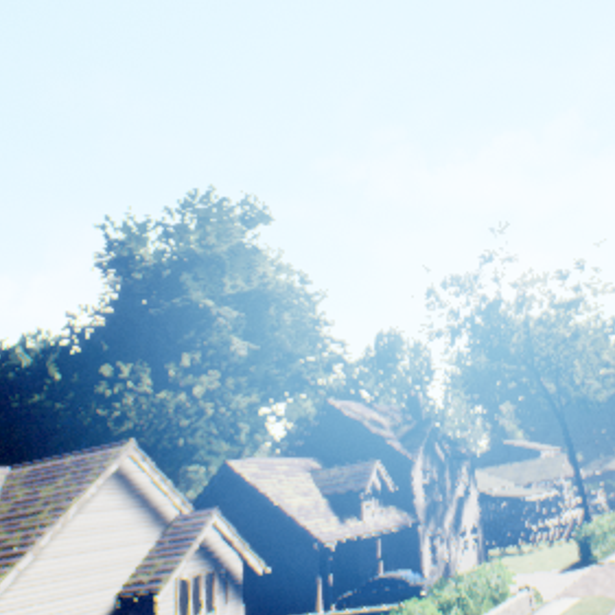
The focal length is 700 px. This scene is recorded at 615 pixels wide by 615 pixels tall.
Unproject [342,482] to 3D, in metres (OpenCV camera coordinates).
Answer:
(2.36, 9.02, 39.52)

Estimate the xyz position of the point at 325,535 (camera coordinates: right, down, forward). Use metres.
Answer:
(1.31, 10.27, 35.03)

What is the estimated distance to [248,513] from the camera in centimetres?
3753

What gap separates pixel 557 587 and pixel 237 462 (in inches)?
656

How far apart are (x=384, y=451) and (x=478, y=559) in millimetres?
11426

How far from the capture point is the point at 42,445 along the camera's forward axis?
61.5m

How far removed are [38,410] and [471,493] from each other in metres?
33.9

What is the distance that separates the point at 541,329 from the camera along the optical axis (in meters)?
54.6

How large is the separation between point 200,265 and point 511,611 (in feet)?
165

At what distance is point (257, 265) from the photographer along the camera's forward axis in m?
81.7

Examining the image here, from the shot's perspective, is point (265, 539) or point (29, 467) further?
point (265, 539)

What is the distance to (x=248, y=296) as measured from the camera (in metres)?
79.5

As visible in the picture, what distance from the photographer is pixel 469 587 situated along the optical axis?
2432 cm

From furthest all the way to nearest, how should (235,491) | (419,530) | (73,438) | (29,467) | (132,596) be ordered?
(73,438) > (419,530) > (235,491) > (29,467) > (132,596)

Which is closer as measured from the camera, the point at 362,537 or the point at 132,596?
the point at 132,596

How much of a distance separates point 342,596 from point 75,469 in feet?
51.5

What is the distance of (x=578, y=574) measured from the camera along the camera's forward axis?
113 feet

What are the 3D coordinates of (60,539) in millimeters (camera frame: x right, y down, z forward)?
(-6751, 6494, 23930)

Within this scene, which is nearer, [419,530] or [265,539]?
[265,539]

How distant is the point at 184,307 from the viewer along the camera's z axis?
6661 centimetres

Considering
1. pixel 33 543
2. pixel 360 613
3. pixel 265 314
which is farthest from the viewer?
pixel 265 314

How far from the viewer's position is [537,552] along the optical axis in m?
48.8

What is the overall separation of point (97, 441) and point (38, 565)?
40.2 meters
